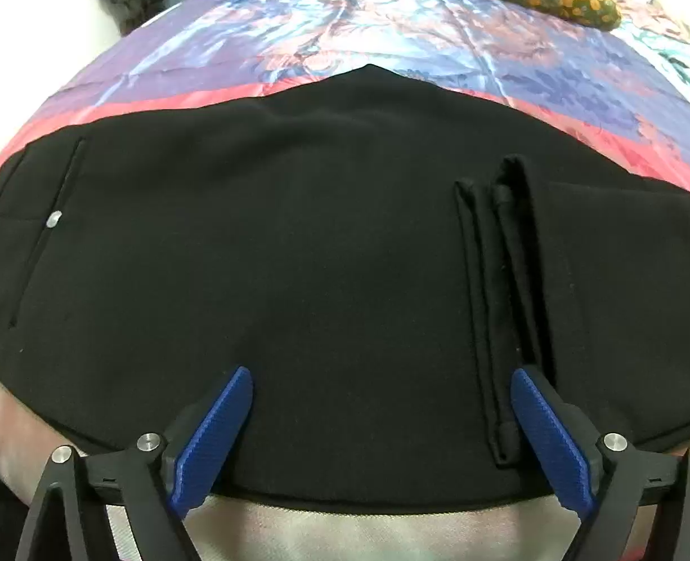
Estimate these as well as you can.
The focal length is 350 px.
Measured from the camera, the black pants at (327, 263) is 14.0 cm away.
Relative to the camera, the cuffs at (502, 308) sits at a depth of 12.5 cm.
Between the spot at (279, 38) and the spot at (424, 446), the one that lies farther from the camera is the spot at (279, 38).
